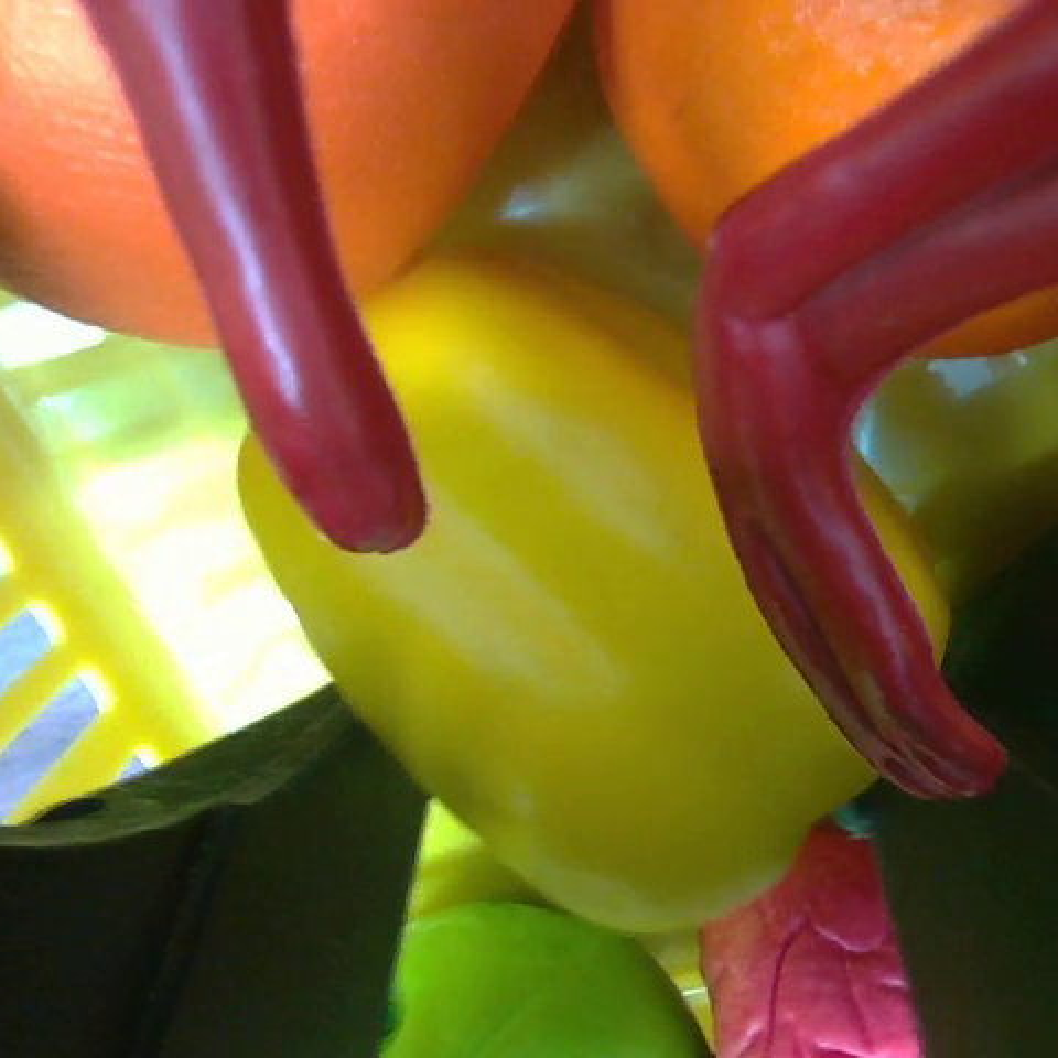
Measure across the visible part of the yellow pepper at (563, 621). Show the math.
Real size ≈ 8.3 cm
Edges: (394, 284), (711, 917)
Size in pixels = √((711 − 394)² + (917 − 284)²) = 708 px
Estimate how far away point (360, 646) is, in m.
0.097
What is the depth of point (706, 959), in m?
0.169
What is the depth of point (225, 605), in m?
0.157
